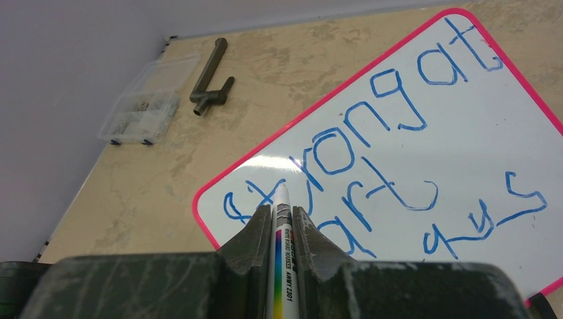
- Depth of the spot at pixel x=230, y=38 minus depth of the spot at pixel x=463, y=181?
[a] 18 in
[b] 28 in
- a
- What depth does the camera see the spot at pixel x=327, y=218 at?
[a] 11 in
[b] 23 in
[c] 47 in
- a
- How far back from the lens is the spot at pixel x=199, y=169?
[a] 32 in
[b] 47 in
[c] 22 in
[d] 15 in
- c
- please estimate depth for the spot at pixel x=283, y=117
[a] 21 in
[b] 10 in
[c] 5 in
- a
- Please tell me the depth of the spot at pixel x=271, y=96 as seen from the camera.
[a] 70 in
[b] 23 in
[c] 40 in
- b
- In the actual world, the spot at pixel x=327, y=218 is how far from the spot at pixel x=230, y=38?
[a] 24 in
[b] 51 in
- a
- distance from the spot at pixel x=271, y=96 to the spot at pixel x=199, y=169?
[a] 13 in
[b] 8 in
- b
